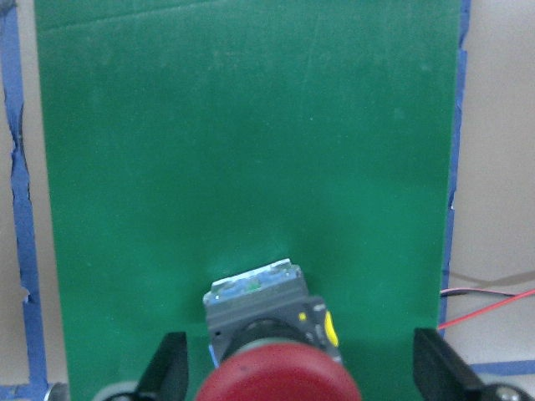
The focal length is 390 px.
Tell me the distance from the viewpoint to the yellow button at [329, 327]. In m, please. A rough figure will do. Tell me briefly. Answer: 0.14 m.
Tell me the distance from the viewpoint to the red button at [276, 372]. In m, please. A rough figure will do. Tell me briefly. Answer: 0.11 m.
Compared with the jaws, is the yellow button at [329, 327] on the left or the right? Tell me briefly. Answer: Right, no doubt.
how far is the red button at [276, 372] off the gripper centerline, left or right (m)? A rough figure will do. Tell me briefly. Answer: Something like 0.01 m to the left.
